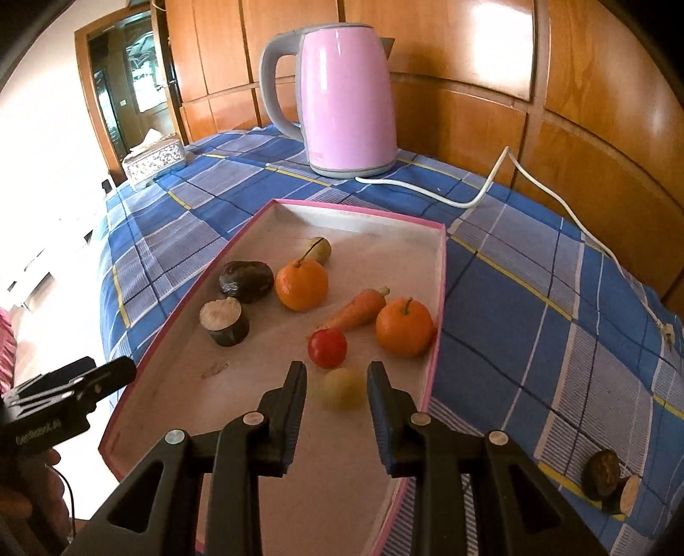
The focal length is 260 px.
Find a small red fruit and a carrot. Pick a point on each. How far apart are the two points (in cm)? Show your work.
Small red fruit: pixel (327, 347), depth ≈ 16.6 cm
Carrot: pixel (359, 309), depth ≈ 19.0 cm
Offset in the image plane ≈ 3.3 cm
Depth offset = 19.0 − 16.6 = 2.4 cm
Distance = √(offset in the image plane² + depth offset²) = √(3.3² + 2.4²) = 4.1 cm
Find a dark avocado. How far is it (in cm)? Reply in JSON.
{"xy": [247, 278], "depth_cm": 20.1}
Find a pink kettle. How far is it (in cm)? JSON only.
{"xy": [346, 103], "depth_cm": 28.2}
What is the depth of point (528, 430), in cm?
13.8
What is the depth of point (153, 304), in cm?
23.0
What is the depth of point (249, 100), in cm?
65.5
